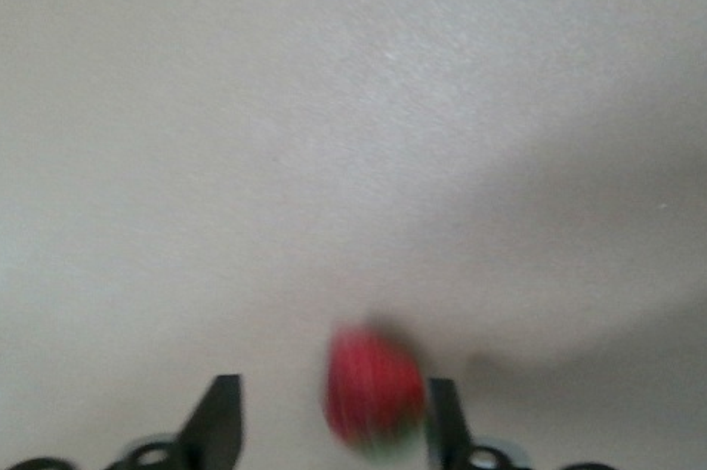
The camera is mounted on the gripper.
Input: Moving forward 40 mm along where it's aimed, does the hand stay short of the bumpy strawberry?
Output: no
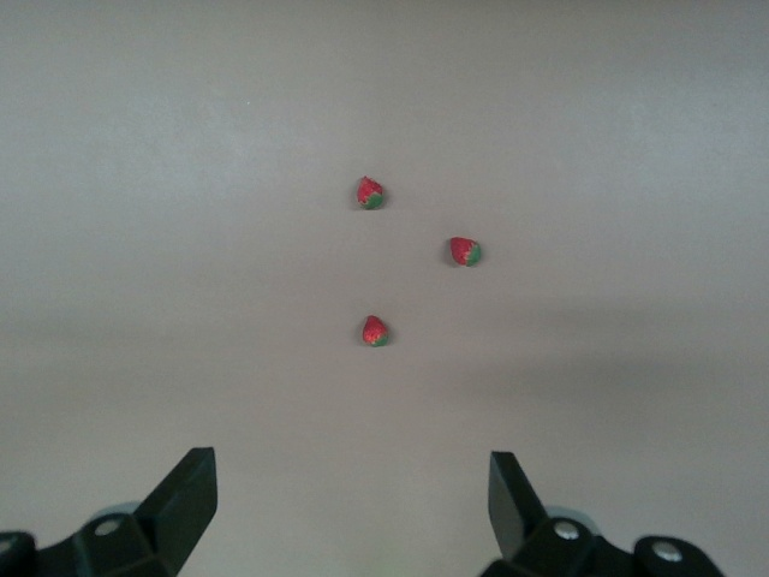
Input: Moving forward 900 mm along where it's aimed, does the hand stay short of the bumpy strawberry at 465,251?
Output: no
